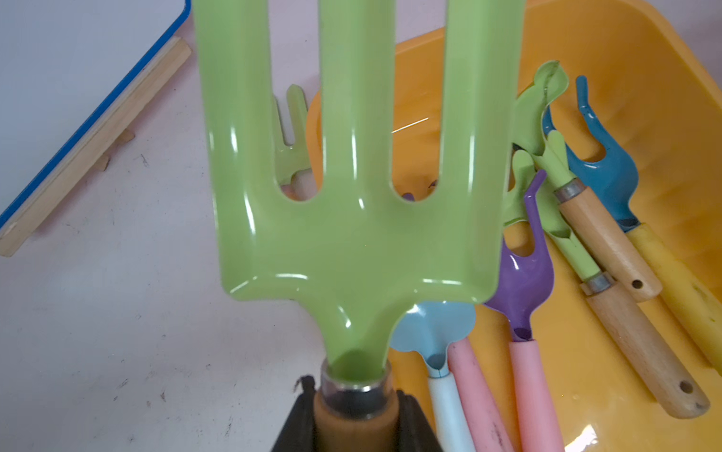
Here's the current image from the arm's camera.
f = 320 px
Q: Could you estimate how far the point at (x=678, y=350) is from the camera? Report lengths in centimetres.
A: The range from the camera to the point at (x=678, y=350) is 22.2 centimetres.
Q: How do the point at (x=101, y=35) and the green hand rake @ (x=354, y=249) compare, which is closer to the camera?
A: The point at (x=101, y=35) and the green hand rake @ (x=354, y=249) differ in depth, and the closer of them is the green hand rake @ (x=354, y=249).
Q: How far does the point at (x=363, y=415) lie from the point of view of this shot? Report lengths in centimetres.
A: From the viewpoint of this photo, the point at (x=363, y=415) is 7.1 centimetres away.
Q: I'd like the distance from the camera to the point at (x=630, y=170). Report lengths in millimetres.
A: The point at (x=630, y=170) is at a depth of 251 millimetres.
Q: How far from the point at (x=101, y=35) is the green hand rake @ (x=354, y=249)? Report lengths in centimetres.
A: Measured in 3D, the distance from the green hand rake @ (x=354, y=249) to the point at (x=101, y=35) is 29.4 centimetres.
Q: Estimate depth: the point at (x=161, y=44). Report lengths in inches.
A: The depth of the point at (x=161, y=44) is 11.0 inches.
